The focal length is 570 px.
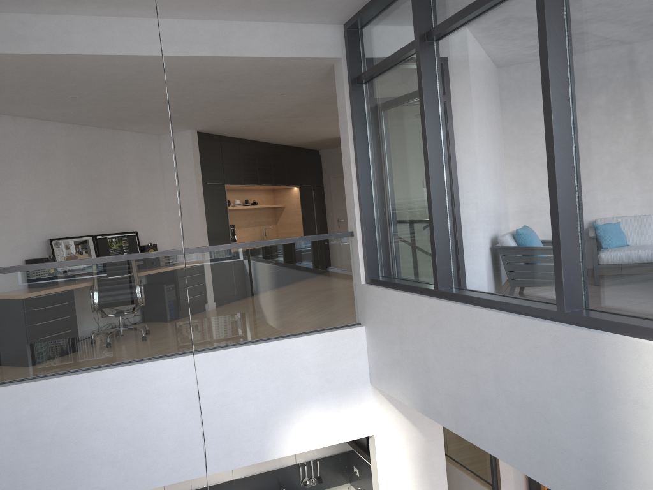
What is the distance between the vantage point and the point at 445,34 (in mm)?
3927

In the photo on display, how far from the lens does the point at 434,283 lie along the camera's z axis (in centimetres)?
417

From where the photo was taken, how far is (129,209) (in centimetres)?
795

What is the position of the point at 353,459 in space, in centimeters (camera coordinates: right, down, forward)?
(37, 291, 769)

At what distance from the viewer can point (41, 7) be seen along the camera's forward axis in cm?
421

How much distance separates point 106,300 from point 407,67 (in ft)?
10.0

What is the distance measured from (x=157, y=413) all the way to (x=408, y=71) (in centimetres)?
344

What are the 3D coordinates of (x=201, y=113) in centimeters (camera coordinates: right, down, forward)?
(-159, -167, 719)

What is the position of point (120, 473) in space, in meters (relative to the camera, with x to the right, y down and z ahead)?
(-1.68, 1.86, 4.59)

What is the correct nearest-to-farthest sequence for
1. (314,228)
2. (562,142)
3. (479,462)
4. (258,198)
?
(562,142), (479,462), (258,198), (314,228)

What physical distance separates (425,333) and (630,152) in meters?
2.08

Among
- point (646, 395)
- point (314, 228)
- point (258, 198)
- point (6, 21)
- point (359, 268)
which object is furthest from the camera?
point (314, 228)

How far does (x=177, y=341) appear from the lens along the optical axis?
4834mm

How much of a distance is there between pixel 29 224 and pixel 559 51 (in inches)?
232

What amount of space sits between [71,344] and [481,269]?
3.24 m

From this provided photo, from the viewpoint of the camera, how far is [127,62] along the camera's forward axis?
475 centimetres

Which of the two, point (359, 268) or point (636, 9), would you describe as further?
point (359, 268)

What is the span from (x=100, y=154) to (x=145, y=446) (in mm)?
4326

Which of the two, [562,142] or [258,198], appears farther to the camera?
[258,198]

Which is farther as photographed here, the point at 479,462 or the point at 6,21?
the point at 479,462

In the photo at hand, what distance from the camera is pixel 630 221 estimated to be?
8.78ft

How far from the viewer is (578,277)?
2.99 metres

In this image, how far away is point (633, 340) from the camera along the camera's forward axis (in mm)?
2531
